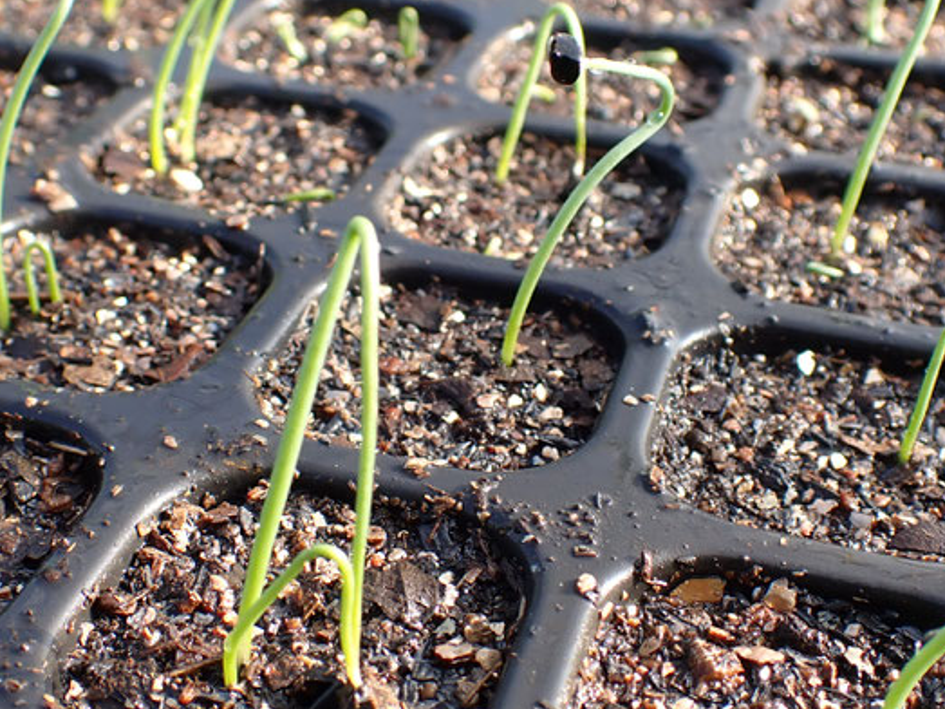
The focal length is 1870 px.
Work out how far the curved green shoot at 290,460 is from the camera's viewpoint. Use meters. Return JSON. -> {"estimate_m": 0.147}
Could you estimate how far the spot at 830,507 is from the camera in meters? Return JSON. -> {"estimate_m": 0.182}
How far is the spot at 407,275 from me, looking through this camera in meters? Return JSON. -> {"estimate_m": 0.209}
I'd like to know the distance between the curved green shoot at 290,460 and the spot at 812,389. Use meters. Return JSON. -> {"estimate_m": 0.071}
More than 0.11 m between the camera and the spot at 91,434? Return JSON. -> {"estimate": true}
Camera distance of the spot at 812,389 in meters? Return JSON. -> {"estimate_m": 0.197}
